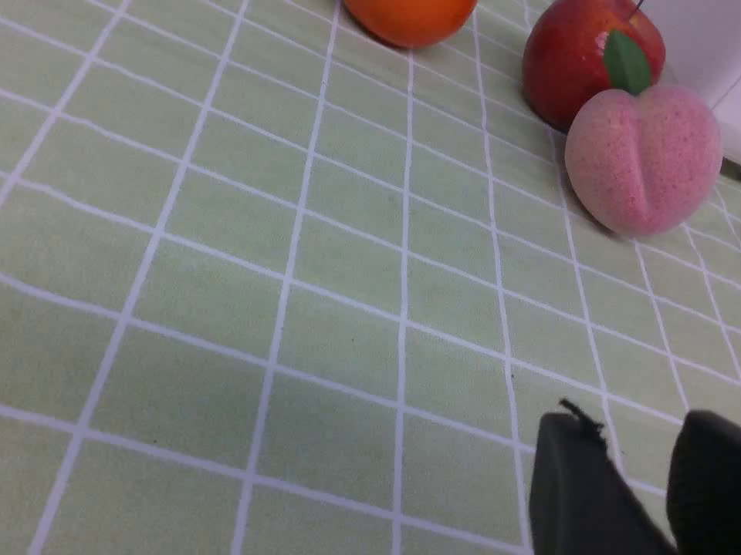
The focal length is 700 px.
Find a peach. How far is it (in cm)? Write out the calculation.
Pixel: (644, 139)
Opposite edges: (638, 96), (649, 234)
Size in pixels = sqrt((649 - 638)^2 + (234 - 96)^2) = 138 px
Physical size ≈ 7.0 cm
Depth = focal length * physical size / size in pixels = 700 * 7.0 / 138 = 35.5 cm
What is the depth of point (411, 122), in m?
0.360
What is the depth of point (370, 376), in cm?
24.3
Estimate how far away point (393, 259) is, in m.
0.288
